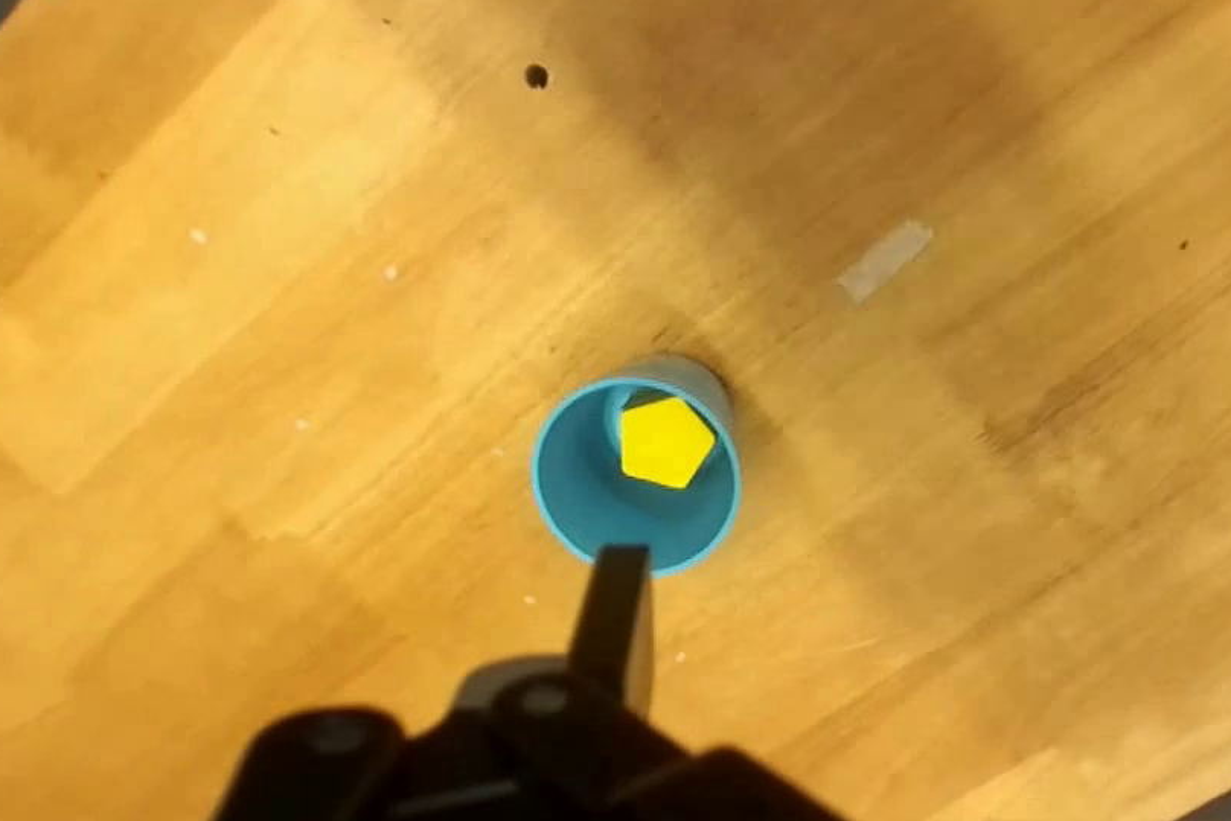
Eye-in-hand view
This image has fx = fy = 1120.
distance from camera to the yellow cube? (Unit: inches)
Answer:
About 18.1in
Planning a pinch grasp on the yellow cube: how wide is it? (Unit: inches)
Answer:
About 1.6in
